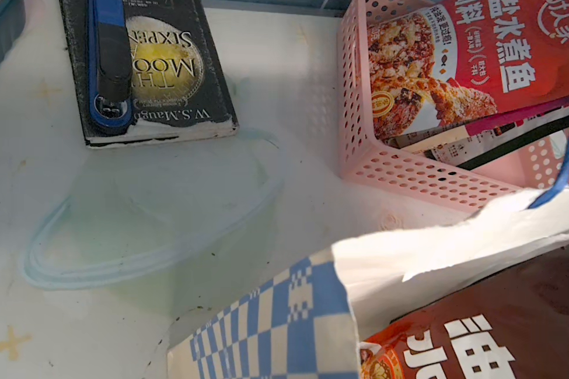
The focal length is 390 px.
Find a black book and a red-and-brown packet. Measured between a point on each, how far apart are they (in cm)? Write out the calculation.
Black book: pixel (180, 93), depth: about 40.1 cm
Red-and-brown packet: pixel (483, 55), depth: about 41.3 cm
Offset across the image: about 32.0 cm
Depth offset = 41.3 - 40.1 = 1.2 cm
Straight-line distance = sqrt(offset across the image^2 + depth offset^2) = sqrt(32.0^2 + 1.2^2) = 32.0 cm
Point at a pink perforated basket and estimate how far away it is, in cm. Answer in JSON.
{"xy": [374, 164], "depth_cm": 43.0}
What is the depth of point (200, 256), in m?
0.365
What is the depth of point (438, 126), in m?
0.424
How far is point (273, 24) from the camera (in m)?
0.521
